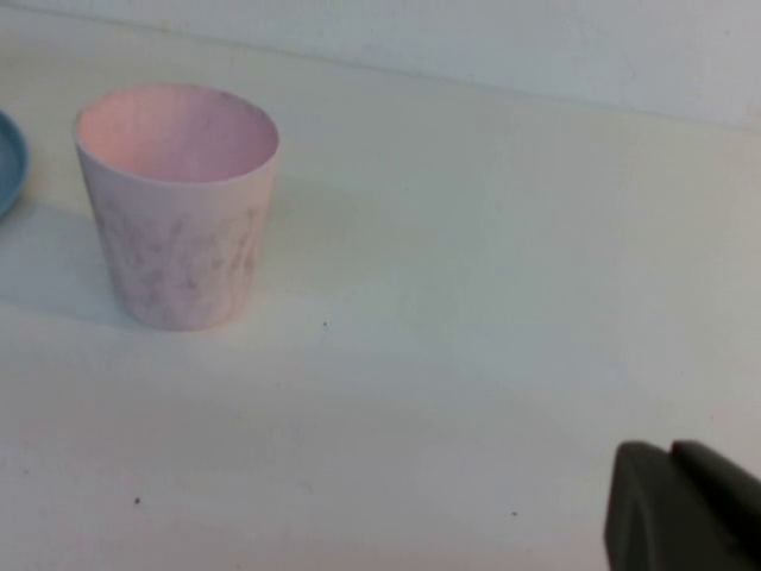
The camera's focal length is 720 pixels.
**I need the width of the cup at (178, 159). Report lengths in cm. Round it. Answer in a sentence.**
The span of the cup at (178, 159) from edge to edge is 7 cm.

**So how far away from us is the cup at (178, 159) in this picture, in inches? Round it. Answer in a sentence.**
Relative to the camera, the cup at (178, 159) sits at a depth of 13 in.

